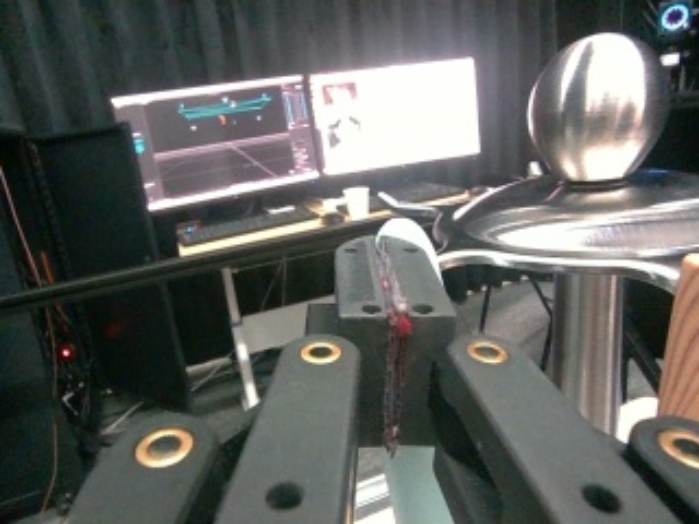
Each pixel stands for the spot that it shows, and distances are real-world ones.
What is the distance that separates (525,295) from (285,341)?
142.0cm

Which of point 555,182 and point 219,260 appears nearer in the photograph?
point 555,182

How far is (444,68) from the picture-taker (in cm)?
169.4

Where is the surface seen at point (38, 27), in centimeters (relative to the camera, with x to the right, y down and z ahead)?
(-108.0, -81.5, 159.4)

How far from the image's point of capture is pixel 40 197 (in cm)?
167.5

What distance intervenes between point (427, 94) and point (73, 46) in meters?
1.27

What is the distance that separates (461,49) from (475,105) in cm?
55.3

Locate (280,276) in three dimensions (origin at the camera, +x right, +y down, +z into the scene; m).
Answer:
(-0.284, 0.059, 1.944)

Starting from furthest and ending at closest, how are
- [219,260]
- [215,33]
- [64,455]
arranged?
[215,33]
[64,455]
[219,260]

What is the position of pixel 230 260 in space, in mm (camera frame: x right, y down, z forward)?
(-271, -2, 1069)

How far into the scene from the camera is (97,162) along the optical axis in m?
1.47

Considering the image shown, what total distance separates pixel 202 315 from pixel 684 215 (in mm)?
2087

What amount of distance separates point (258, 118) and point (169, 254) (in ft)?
1.79

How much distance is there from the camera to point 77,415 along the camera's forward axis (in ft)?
5.00

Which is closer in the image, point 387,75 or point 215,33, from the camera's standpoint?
point 387,75

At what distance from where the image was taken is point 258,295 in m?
1.94

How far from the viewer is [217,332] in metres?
2.10

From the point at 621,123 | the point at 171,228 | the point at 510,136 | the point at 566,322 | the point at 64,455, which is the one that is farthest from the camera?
the point at 510,136

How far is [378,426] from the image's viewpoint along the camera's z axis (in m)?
0.09

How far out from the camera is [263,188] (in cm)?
157.1

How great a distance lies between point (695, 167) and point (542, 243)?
1.45 metres

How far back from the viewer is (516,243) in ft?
0.37

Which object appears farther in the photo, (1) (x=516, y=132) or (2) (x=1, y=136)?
(1) (x=516, y=132)
